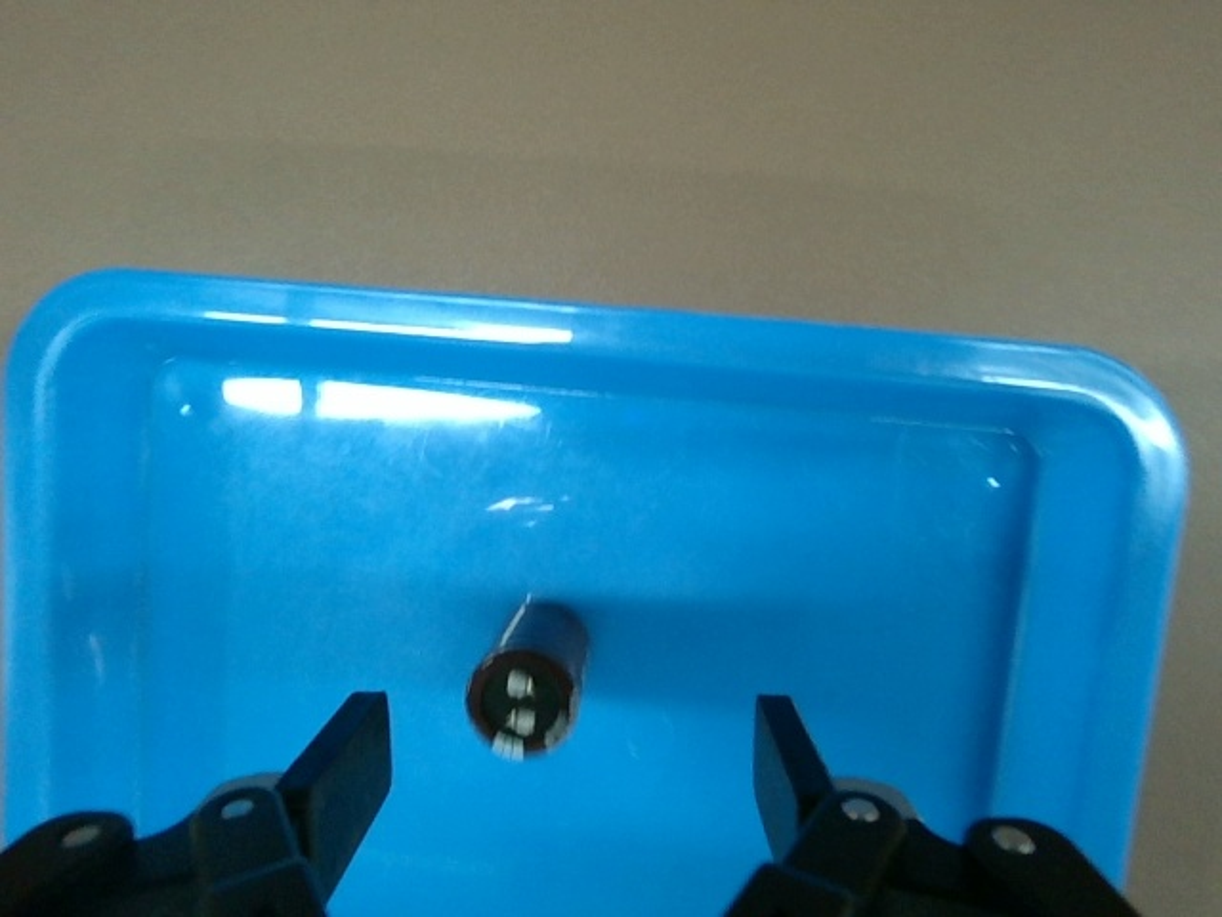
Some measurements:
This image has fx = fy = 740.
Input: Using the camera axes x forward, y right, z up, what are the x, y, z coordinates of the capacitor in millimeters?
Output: (190, -24, -58)
